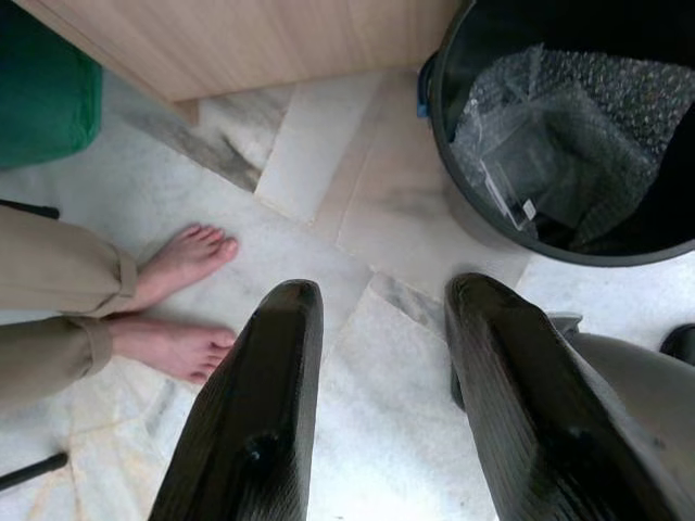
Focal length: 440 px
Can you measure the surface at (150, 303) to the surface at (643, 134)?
About 672 millimeters.
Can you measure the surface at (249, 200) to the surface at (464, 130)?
About 343 millimeters.
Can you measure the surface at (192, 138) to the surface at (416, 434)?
About 573 millimeters.
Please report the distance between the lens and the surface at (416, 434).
Maybe 625 millimeters.
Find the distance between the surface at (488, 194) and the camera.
It's about 554 millimeters away.
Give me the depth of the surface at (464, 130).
Looks like 543 millimeters.
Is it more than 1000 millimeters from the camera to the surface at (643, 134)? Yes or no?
No.
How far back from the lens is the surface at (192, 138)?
Looks like 717 millimeters.
